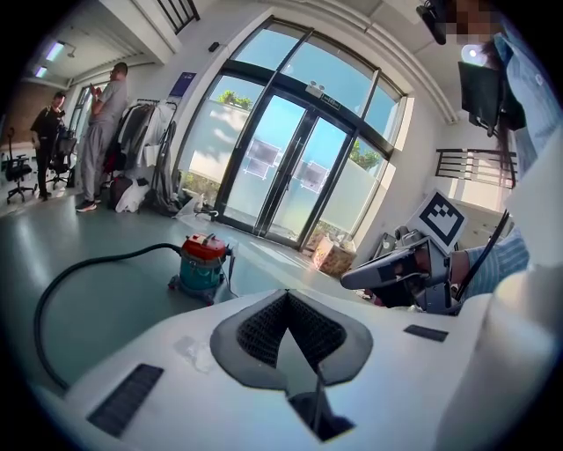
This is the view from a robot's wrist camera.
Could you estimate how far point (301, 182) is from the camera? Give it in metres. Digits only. 2.08
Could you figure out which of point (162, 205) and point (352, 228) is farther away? point (352, 228)
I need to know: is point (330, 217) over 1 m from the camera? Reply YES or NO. YES.
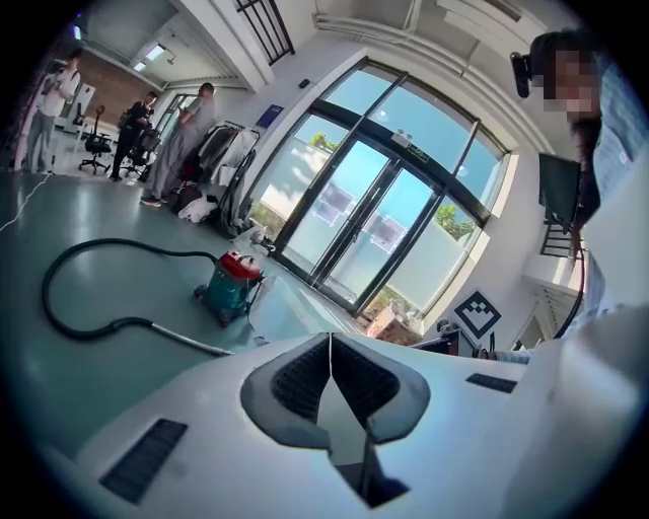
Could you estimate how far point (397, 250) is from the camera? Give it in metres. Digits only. 2.06
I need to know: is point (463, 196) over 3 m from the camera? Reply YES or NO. NO.
